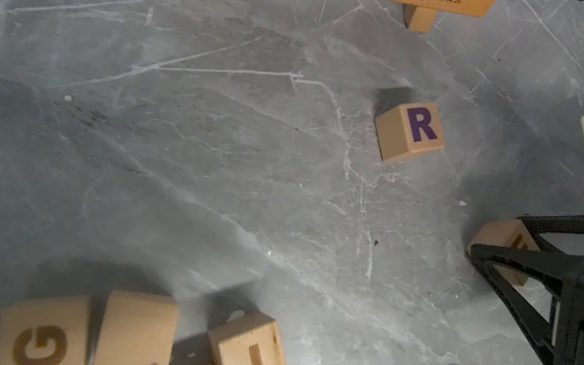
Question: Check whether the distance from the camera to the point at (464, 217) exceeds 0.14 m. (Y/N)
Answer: Y

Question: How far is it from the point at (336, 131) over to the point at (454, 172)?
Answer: 0.099 m

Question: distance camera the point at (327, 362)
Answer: 0.233 m

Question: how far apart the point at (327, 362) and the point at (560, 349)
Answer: 0.125 m

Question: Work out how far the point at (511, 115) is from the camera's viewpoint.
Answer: 0.316 m

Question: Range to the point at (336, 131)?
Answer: 0.255 m

